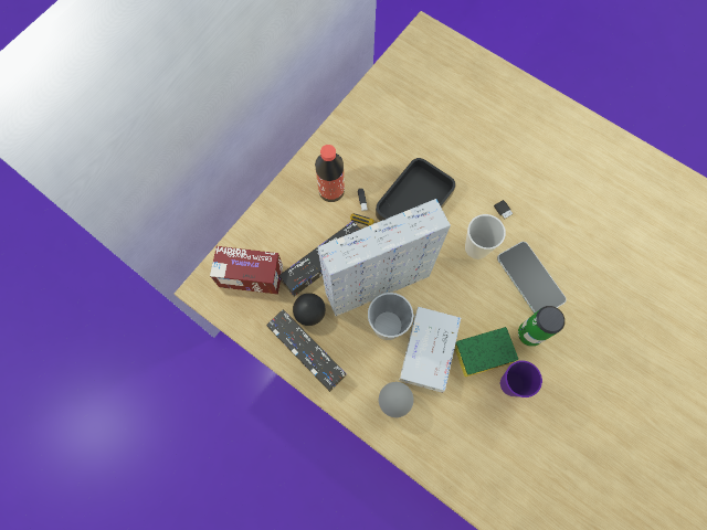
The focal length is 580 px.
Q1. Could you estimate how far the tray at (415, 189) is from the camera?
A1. Roughly 128.3 cm.

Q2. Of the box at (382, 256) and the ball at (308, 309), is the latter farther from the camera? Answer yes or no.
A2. yes

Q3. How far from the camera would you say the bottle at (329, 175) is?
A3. It's about 115.8 cm away.

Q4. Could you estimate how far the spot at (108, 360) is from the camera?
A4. Depth: 203.2 cm.

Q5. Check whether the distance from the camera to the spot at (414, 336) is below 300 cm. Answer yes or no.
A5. yes

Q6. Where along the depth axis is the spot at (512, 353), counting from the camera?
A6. Maybe 113.3 cm.

